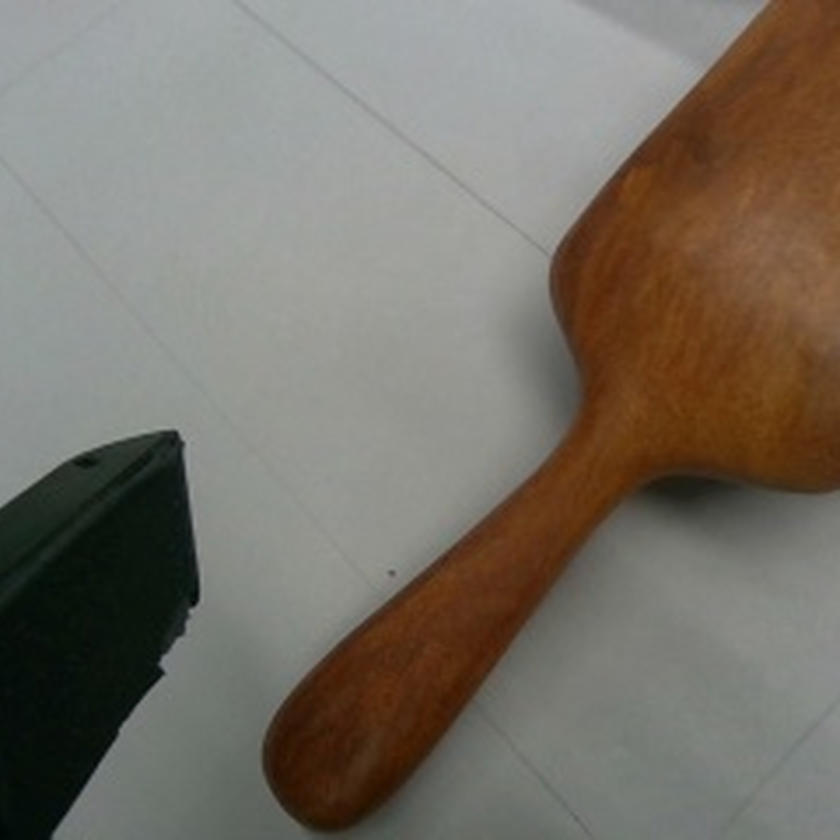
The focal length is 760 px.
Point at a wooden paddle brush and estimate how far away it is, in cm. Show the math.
Position in the image: (733, 351)
Opposite edges: (553, 260), (815, 491)
Size in the image = sqrt((815 - 553)^2 + (491 - 260)^2) = 349 px
True size: about 7.3 cm
Depth = focal length * true size / size in the image = 760 * 7.3 / 349 = 15.9 cm
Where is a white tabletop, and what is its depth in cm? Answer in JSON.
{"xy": [190, 264], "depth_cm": 21.9}
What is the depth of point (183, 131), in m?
0.238
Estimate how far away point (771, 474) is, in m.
0.148
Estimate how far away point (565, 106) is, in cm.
22.4
